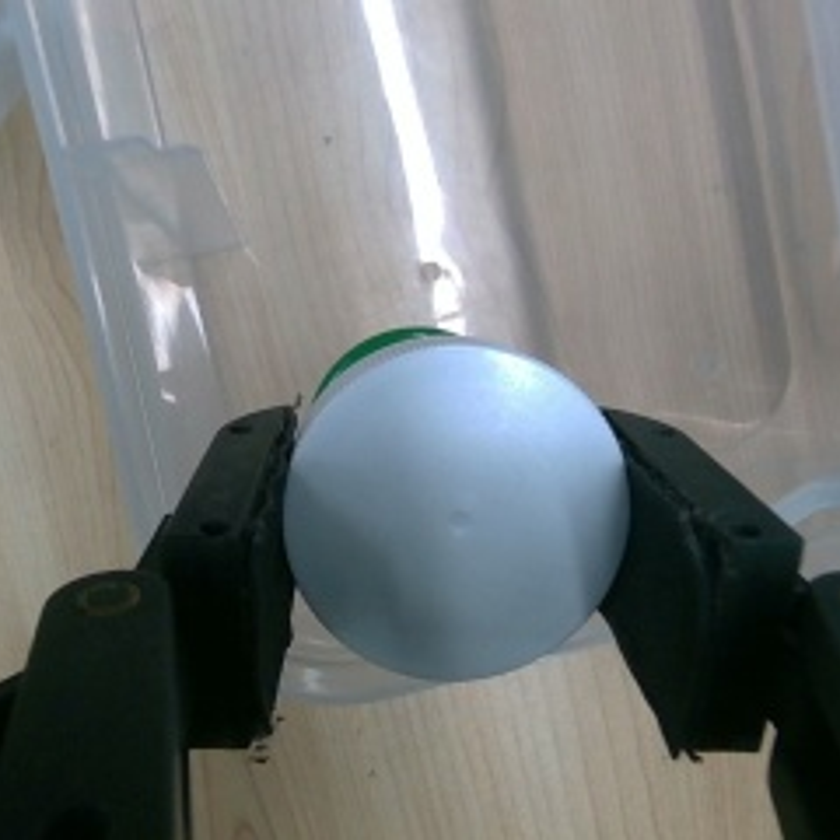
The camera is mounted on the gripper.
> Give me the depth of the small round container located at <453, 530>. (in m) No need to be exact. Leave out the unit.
0.09
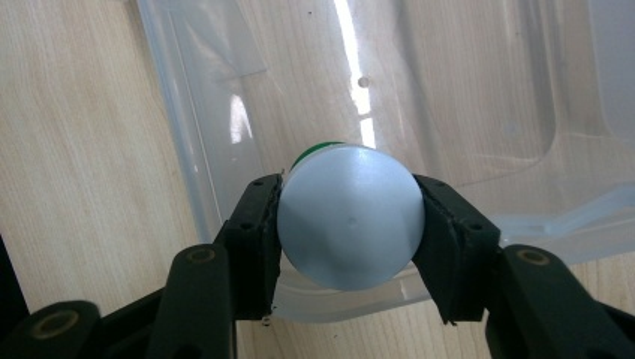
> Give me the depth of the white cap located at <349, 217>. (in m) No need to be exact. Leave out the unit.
0.08
